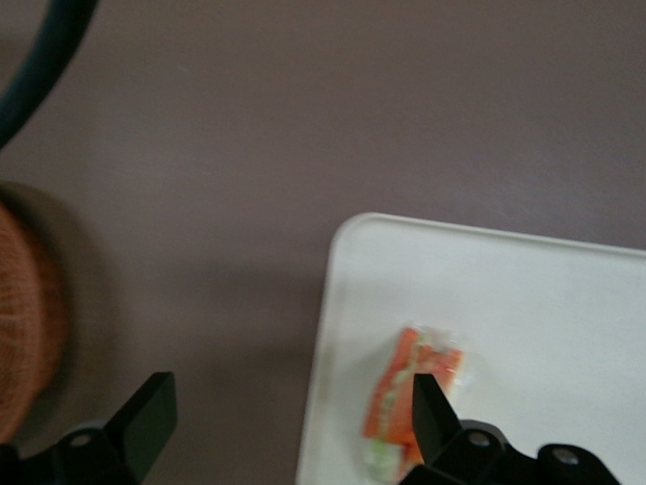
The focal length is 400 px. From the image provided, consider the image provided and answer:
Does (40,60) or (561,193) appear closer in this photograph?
(40,60)

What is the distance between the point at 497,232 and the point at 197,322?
0.893 ft

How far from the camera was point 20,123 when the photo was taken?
20.5 cm

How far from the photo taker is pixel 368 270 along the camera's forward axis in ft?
1.107

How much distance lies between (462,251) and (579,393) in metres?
0.140

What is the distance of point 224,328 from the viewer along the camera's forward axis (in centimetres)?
36.8

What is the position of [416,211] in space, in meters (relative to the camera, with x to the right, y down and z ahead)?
(0.077, -0.025, 0.331)

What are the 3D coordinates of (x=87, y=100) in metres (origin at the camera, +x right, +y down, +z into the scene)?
(-0.231, -0.139, 0.398)

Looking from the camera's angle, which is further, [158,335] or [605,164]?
[158,335]

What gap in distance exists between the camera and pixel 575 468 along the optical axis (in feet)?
0.293

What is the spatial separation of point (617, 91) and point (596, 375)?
215 mm

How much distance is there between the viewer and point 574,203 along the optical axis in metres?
0.307

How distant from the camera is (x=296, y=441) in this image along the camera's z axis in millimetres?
353

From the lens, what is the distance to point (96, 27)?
15.64 inches

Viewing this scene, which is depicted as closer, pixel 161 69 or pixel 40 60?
pixel 40 60

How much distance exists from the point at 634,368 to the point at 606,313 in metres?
0.045

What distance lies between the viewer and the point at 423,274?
0.328m
